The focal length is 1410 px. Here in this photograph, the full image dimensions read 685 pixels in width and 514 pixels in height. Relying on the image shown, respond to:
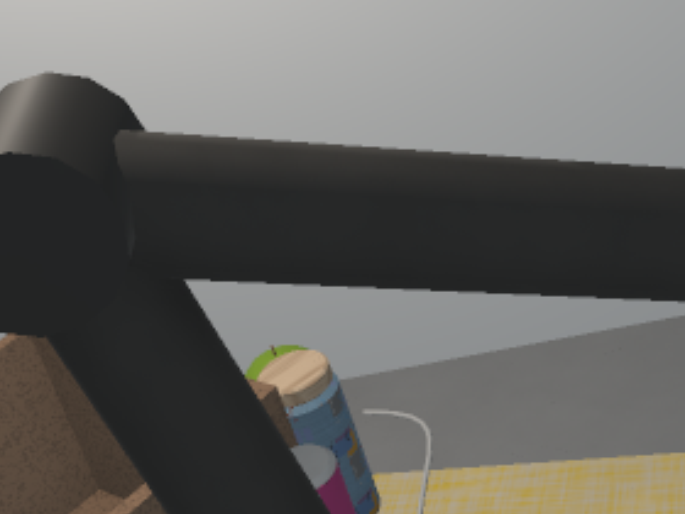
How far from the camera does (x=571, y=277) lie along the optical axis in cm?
65.8

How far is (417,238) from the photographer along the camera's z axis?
0.631m

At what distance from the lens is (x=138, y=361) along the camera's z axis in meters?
0.625

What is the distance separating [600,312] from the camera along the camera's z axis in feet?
4.810

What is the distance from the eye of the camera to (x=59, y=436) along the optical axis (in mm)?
1205

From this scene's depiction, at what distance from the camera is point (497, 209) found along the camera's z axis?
0.639m

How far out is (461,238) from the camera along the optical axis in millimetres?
636

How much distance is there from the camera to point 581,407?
115.1 centimetres

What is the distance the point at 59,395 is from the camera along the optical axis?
3.914ft
